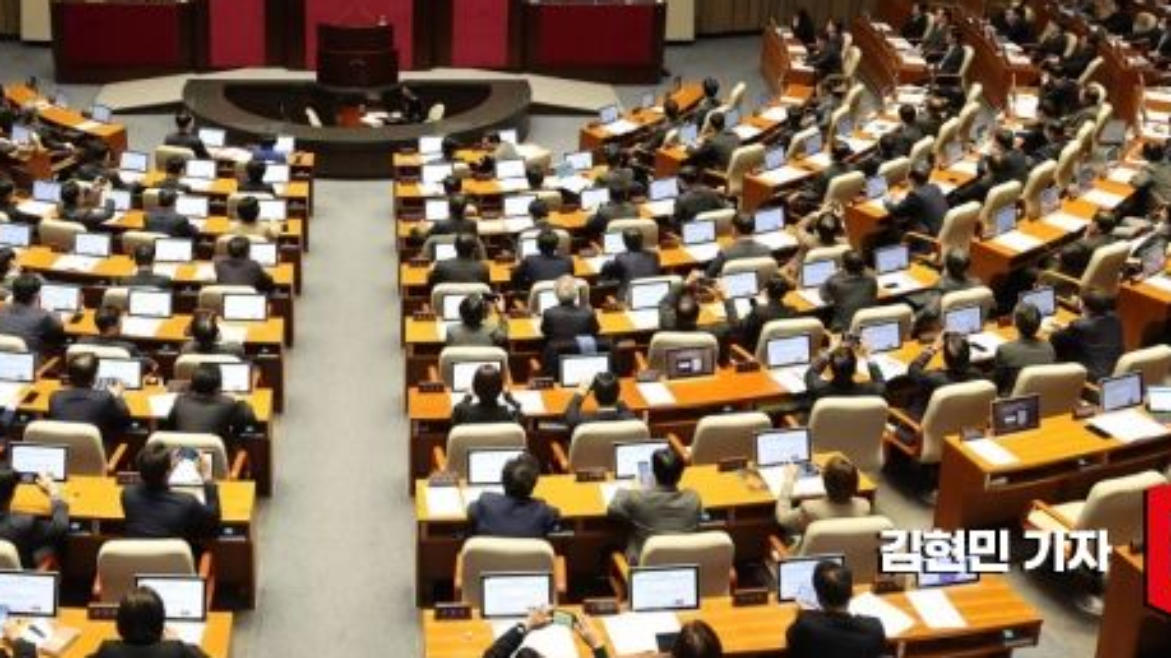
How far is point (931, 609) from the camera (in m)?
6.398
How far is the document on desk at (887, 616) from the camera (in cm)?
637.5
